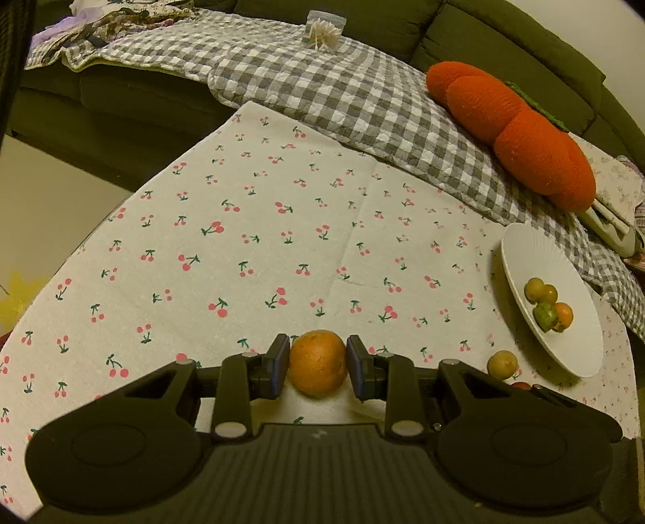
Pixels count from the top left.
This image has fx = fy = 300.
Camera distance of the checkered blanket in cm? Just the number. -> 34.4
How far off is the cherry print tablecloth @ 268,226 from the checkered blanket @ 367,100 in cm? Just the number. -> 23.6
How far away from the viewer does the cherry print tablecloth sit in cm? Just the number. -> 24.5
